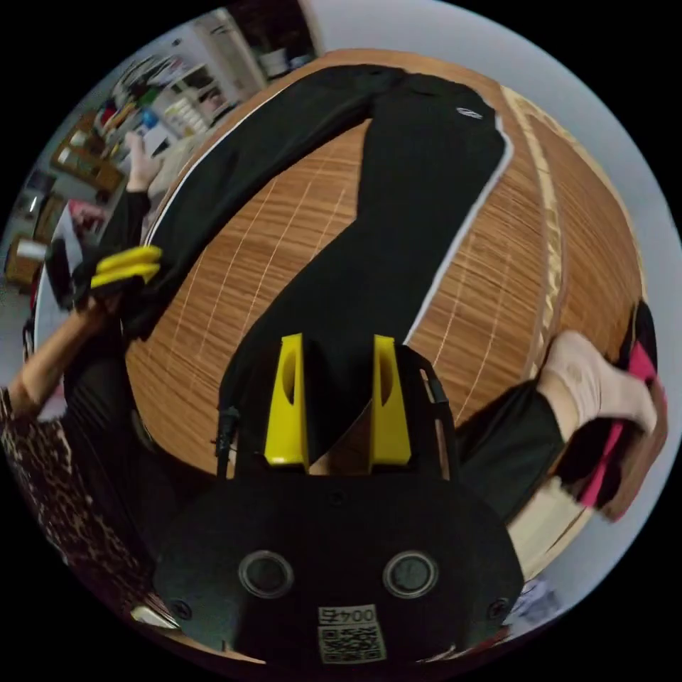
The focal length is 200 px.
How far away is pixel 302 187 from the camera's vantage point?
24.4 centimetres

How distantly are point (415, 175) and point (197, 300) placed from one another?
383 millimetres

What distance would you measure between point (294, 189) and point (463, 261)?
268 mm

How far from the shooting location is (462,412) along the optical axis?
21.8cm

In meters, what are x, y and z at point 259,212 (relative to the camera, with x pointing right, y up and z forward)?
(-0.128, 0.204, 0.252)

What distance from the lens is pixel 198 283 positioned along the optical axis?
262mm

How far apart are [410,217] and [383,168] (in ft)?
0.326

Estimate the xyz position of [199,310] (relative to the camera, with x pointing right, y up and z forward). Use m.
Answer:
(-0.226, 0.053, 0.261)

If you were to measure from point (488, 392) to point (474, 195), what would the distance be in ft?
0.932

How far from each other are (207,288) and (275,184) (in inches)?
7.93

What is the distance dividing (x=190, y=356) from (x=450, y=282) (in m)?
0.397

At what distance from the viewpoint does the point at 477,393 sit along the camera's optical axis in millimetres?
215

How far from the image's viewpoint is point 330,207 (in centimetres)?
23.9

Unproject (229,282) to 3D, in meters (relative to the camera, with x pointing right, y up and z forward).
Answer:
(-0.165, 0.091, 0.255)

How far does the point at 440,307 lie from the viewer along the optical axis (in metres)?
0.221

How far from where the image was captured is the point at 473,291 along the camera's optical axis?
0.705 ft

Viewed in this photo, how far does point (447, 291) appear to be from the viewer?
0.220m

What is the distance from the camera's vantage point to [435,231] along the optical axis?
21.4 cm
